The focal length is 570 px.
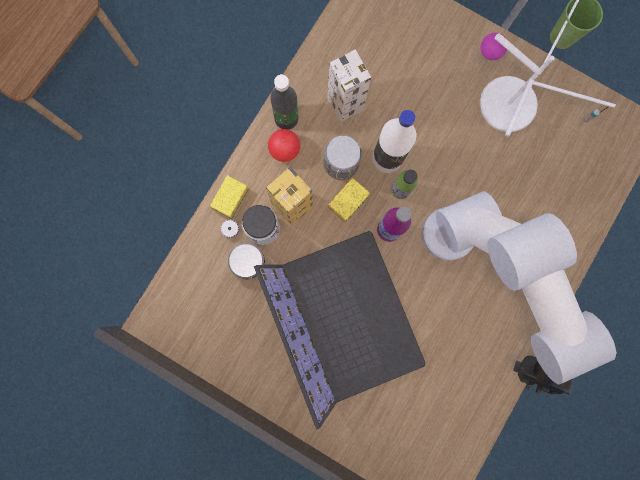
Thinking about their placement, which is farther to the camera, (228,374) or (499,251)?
(228,374)

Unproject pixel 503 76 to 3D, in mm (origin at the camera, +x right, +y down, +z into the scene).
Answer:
(460, -410, 1433)

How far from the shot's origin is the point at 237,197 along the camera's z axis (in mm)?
1363

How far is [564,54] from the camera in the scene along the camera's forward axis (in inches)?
93.13

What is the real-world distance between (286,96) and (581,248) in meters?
0.799

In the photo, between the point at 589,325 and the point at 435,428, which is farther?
the point at 435,428

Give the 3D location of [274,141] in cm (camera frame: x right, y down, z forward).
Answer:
(-10.7, -23.2, 134.7)

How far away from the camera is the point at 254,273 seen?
1.342 metres

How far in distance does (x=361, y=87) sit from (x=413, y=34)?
31.3 cm

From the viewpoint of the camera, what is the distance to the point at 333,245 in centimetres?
137.5

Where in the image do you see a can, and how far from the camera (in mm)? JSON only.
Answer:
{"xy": [245, 260], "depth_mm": 1345}

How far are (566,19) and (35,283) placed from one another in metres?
2.021

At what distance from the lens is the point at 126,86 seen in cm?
232.4

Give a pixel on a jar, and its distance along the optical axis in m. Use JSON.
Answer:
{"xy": [261, 224], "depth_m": 1.276}

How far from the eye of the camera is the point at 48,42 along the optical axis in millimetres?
1862

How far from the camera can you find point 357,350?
134.5 centimetres

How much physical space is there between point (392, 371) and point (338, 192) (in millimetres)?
447

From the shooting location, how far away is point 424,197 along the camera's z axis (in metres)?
1.405

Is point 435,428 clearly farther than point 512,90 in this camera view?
No
